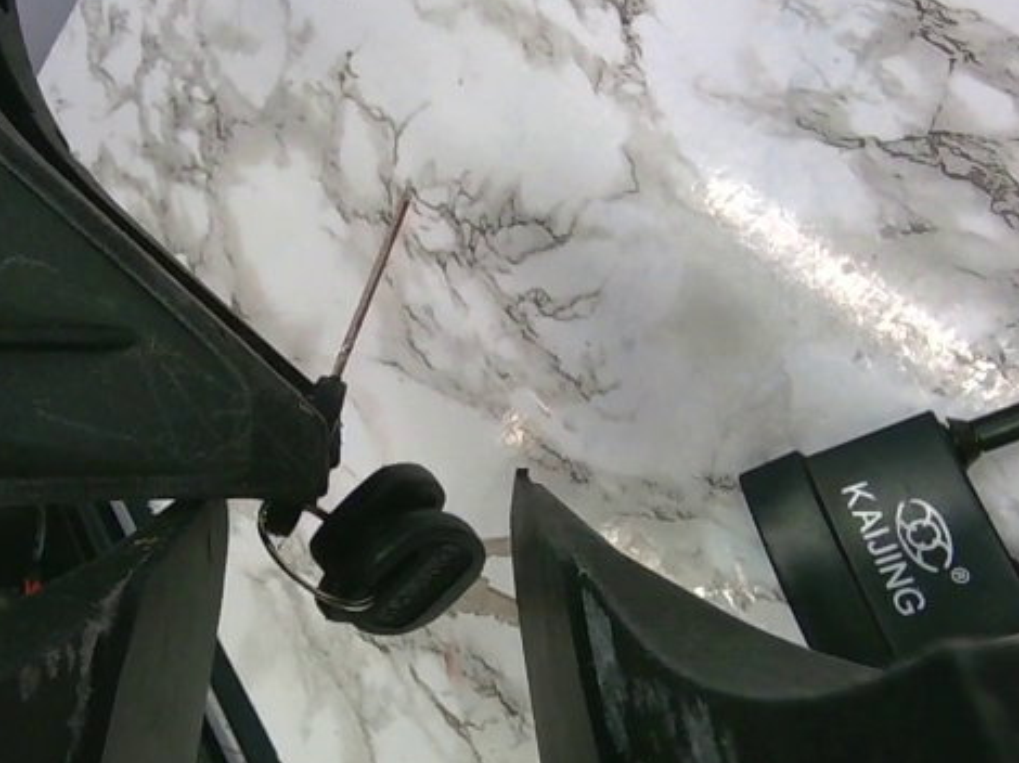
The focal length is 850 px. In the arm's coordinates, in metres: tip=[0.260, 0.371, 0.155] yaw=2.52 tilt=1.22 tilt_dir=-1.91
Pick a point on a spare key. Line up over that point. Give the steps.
Spare key: pixel (402, 551)
Where the gripper would land: (367, 507)
Error right in the image ≈ 0.012 m
Error up in the image ≈ -0.008 m
Image right, in the arm's axes = (cos(yaw), sin(yaw)) = (cos(2.52), sin(2.52)) = (-0.813, 0.582)
Image up, in the arm's axes = (-sin(yaw), cos(yaw)) = (-0.582, -0.813)
Move = error right × image right + error up × image up = 0.012 × (-0.813, 0.582) + (-0.008) × (-0.582, -0.813) = (-0.005, 0.013) m
New position = tip + move = (0.260, 0.371) + (-0.005, 0.013) = (0.255, 0.384) m
Length of the move = √((-0.005)² + 0.013²) = 0.014 m
Lined up to begin with (within 0.02 m)? 0.014 < 0.02, so yes
